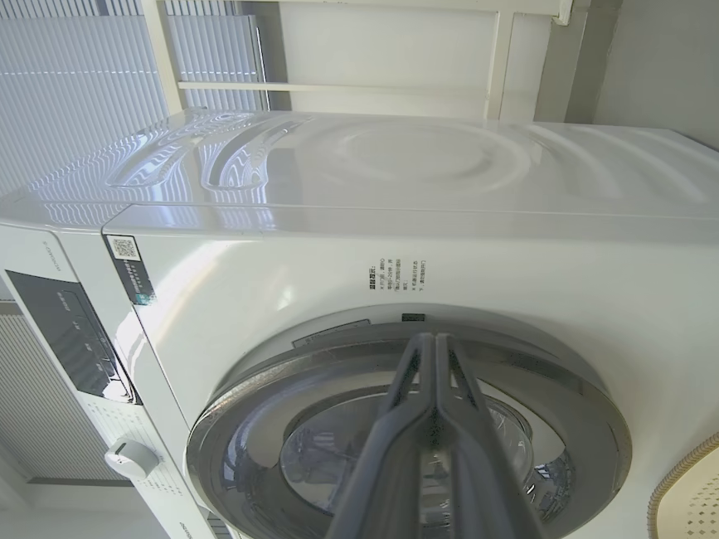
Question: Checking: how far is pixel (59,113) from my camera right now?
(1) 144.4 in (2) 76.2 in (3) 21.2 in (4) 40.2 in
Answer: 4

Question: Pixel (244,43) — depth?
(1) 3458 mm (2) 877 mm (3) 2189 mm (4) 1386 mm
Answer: 2

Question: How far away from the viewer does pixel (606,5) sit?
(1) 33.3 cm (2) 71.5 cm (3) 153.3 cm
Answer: 2

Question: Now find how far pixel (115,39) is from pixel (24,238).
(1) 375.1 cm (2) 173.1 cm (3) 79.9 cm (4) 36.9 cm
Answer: 3

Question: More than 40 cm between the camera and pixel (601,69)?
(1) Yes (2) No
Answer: 1

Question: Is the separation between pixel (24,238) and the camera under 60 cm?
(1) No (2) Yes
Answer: 2

